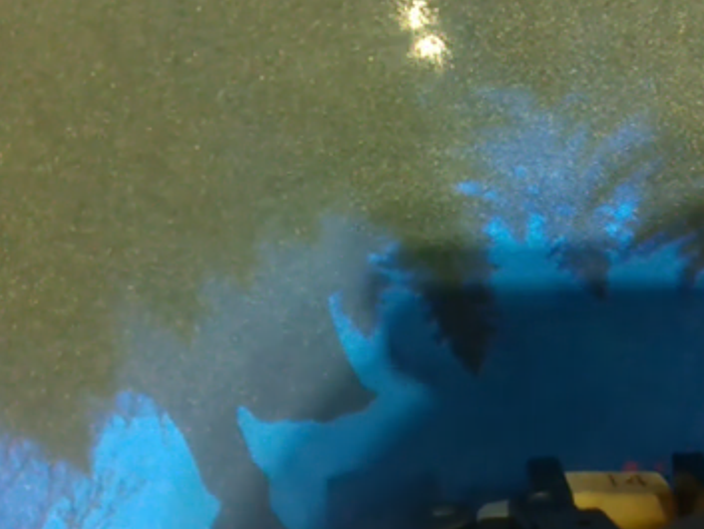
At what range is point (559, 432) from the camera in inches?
9.56

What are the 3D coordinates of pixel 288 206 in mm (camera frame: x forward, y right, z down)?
(238, -16, -15)

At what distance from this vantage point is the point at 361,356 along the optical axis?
0.794 feet

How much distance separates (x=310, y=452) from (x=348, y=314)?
3.9 centimetres

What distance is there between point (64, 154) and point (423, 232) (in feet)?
0.303

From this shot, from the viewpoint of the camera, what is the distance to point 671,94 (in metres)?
0.230

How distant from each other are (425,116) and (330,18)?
0.034 metres

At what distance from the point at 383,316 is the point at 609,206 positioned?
0.220 feet

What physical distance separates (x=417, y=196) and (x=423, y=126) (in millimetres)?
18

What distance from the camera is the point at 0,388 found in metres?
0.248

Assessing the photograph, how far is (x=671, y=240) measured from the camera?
23.5 cm

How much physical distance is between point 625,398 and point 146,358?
0.129 metres

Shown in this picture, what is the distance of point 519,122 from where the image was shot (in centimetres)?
23.3

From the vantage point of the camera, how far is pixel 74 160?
0.239 meters

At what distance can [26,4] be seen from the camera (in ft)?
0.771

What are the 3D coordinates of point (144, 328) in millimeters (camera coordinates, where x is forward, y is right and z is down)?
(244, -53, 17)

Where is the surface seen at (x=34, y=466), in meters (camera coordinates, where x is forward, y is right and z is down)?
(0.251, -0.082, 0.053)

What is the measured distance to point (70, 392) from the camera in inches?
9.74
